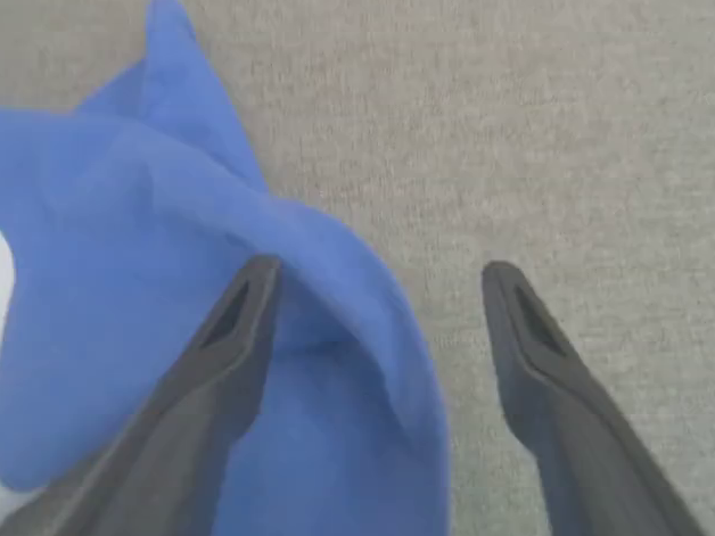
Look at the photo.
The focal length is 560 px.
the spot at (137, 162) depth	16 cm
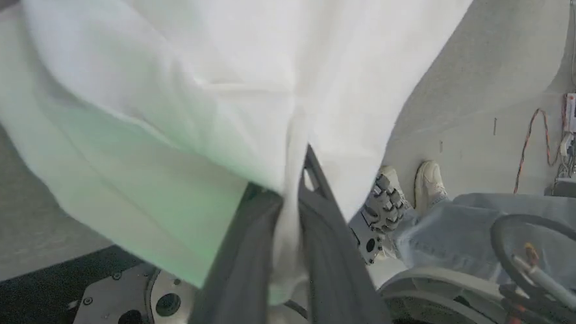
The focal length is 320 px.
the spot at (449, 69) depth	26 cm
